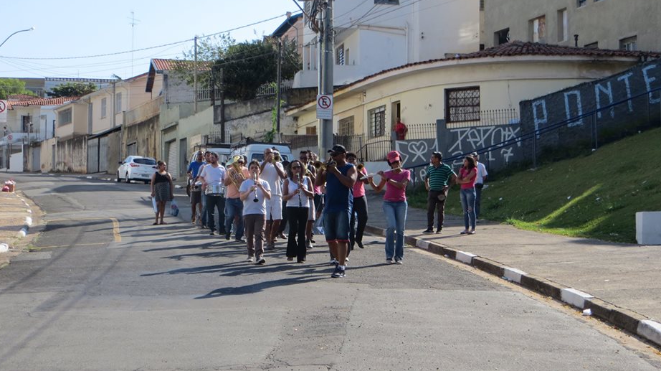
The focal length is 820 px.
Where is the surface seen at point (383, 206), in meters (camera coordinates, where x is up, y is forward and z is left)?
(-0.33, 12.99, -0.85)

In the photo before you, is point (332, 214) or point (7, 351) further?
point (332, 214)

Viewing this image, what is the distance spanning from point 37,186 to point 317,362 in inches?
1229

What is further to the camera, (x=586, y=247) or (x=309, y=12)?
(x=309, y=12)

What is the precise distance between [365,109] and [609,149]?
1295cm

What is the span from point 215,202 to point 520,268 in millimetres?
7641

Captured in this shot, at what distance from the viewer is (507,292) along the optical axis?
10371mm

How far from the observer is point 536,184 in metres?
21.5

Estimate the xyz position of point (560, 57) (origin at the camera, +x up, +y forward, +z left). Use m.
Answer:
(4.18, 26.62, -7.48)

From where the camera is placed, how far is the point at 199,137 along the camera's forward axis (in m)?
46.8

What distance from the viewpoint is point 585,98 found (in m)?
24.7

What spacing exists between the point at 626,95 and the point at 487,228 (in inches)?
359

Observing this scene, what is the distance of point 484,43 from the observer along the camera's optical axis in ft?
135

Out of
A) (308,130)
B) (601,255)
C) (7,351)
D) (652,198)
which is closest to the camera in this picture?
(7,351)

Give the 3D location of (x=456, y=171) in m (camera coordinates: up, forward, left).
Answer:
(0.43, 25.68, -3.95)

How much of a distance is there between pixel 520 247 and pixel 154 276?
6.48 metres

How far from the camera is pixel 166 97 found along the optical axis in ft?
180

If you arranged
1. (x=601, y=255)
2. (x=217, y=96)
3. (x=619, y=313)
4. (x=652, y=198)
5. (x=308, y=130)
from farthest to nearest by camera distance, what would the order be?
(x=217, y=96)
(x=308, y=130)
(x=652, y=198)
(x=601, y=255)
(x=619, y=313)

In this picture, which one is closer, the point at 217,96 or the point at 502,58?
the point at 502,58

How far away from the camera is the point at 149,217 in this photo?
2194 cm

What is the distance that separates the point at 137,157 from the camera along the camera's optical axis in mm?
41774

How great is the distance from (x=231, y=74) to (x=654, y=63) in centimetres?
3033

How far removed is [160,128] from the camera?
5370cm
